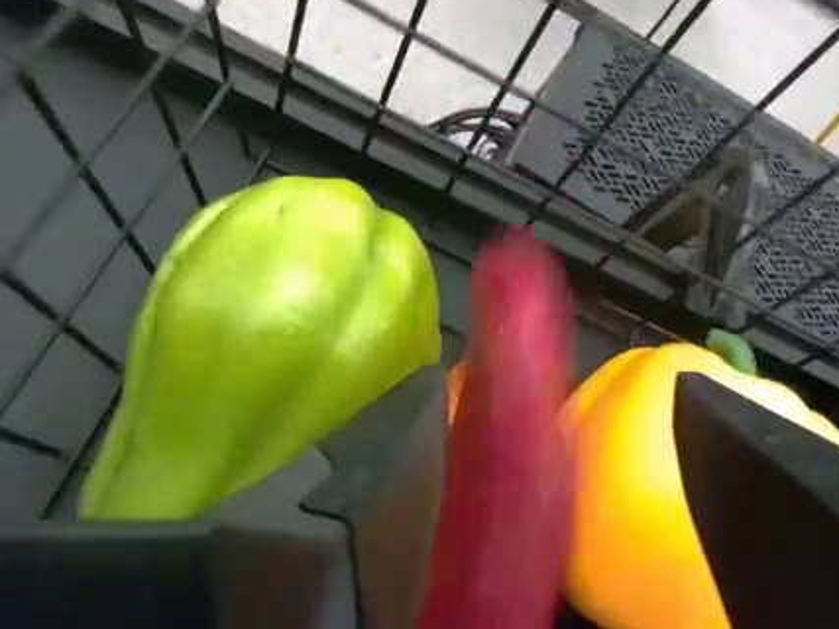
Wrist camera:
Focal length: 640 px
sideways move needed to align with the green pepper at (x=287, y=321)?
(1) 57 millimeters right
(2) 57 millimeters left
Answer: (2)
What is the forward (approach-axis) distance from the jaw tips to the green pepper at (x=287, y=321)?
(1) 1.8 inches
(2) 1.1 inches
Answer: (2)
